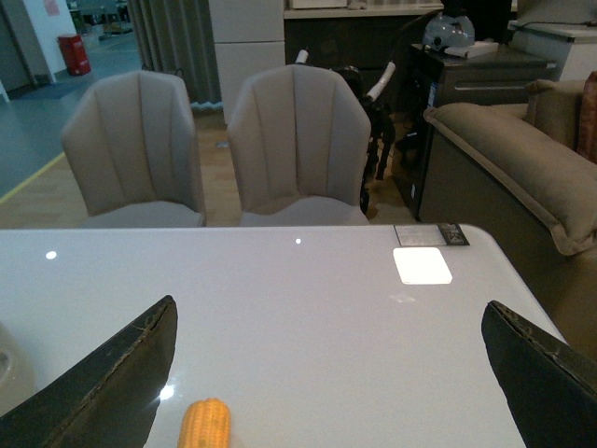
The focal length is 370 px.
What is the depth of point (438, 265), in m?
0.686
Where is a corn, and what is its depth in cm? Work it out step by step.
Pixel: (206, 422)
Opposite edges: (182, 423), (229, 423)
Span in pixels = 229 - 182 = 47 px
True span ≈ 4.8 cm
Depth = focal length × true span / span in pixels = 370 × 4.8 / 47 = 37.8 cm
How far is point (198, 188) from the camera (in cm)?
122.1
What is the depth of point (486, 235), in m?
0.772
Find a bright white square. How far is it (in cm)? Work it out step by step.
Pixel: (422, 265)
Opposite edges: (396, 266), (447, 266)
Span in pixels = 447 - 396 = 51 px
True span ≈ 9.4 cm
Depth = focal length × true span / span in pixels = 370 × 9.4 / 51 = 68.2 cm
